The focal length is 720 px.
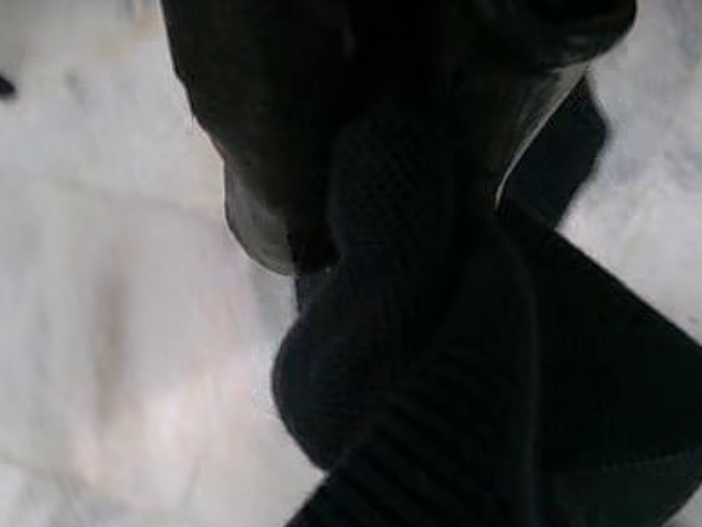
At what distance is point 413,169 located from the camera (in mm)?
59

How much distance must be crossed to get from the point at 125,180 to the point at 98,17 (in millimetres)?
205

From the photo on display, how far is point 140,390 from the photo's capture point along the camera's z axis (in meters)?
0.739

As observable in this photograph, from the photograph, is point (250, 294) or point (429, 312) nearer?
point (429, 312)

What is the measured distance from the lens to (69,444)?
2.431 ft

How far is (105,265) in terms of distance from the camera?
30.68 inches

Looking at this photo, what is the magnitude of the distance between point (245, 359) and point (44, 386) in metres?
0.232

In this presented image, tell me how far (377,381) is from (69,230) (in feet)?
2.644

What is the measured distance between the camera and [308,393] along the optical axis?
6.0 cm

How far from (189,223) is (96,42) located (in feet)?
0.834

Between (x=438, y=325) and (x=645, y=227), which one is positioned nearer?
(x=438, y=325)

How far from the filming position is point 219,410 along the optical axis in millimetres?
720

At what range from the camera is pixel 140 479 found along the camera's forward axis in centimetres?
71.8

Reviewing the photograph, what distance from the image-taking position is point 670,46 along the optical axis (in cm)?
70.8

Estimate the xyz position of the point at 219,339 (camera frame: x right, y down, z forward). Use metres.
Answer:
(-0.135, 0.079, 0.736)

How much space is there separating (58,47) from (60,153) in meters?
0.129

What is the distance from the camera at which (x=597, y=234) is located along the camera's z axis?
0.681 m

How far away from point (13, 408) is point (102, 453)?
0.399 ft

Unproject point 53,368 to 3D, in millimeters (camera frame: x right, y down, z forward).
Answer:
(-325, 114, 765)

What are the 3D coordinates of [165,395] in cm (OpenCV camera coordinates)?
(-19.2, 13.7, 73.3)
